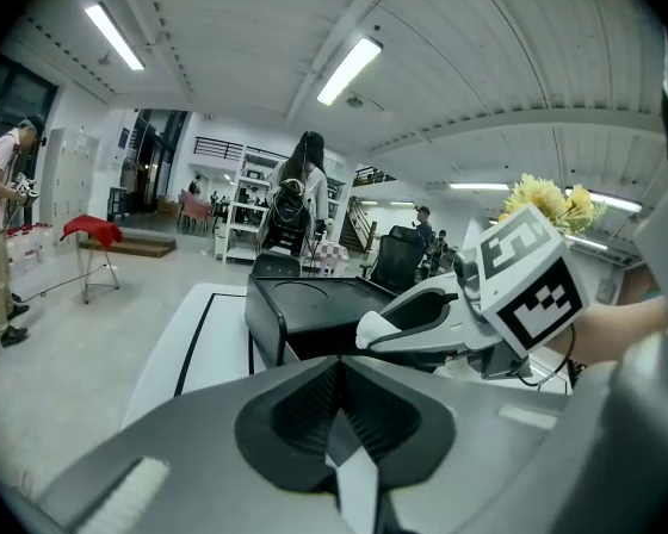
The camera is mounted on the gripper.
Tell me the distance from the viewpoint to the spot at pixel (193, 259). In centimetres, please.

257.2

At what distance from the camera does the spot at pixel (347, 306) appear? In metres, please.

0.264

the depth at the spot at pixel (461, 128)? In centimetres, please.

176.1

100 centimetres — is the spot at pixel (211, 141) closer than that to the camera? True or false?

false

